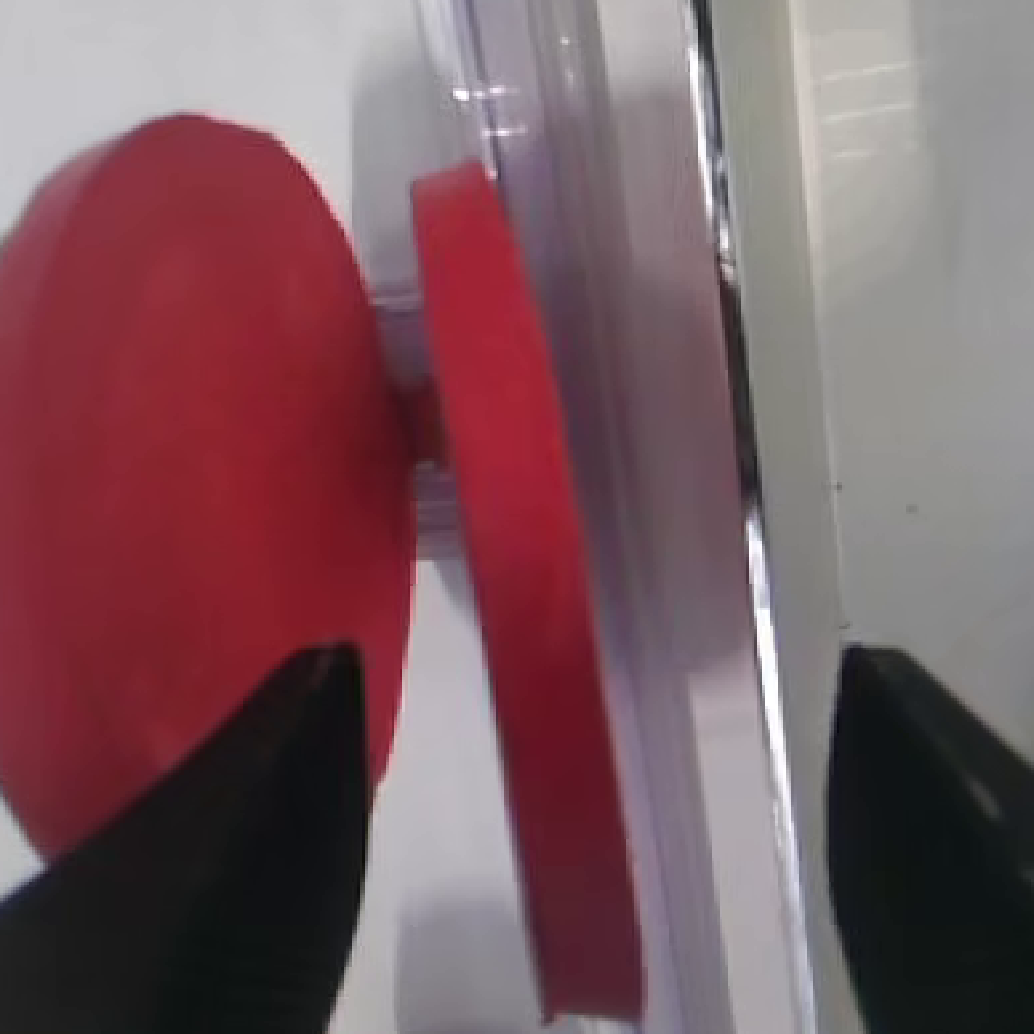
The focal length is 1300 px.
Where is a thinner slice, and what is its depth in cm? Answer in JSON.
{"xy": [518, 616], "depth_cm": 9.7}
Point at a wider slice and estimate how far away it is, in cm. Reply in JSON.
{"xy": [171, 536], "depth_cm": 11.3}
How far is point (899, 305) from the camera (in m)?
0.163
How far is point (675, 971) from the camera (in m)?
0.194
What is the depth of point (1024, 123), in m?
0.155
